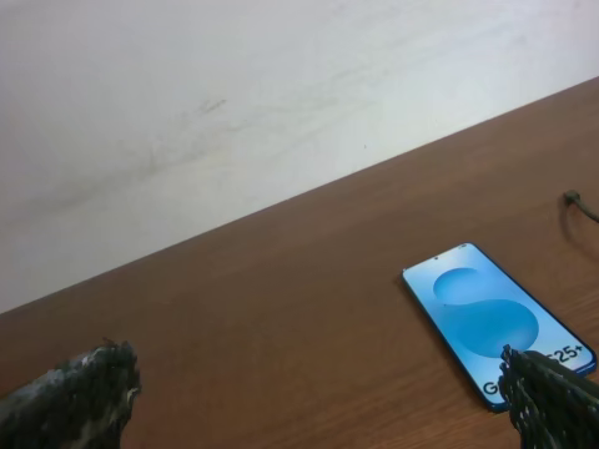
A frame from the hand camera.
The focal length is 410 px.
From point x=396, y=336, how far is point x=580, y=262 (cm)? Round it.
Around 16 cm, point to point.
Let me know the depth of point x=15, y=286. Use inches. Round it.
Its depth is about 26 in.
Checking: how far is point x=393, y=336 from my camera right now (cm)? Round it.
It's roughly 32 cm from the lens.
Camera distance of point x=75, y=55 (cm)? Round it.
Looks like 53 cm.
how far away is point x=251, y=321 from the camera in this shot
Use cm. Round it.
Its depth is about 41 cm.
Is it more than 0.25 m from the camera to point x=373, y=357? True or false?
True
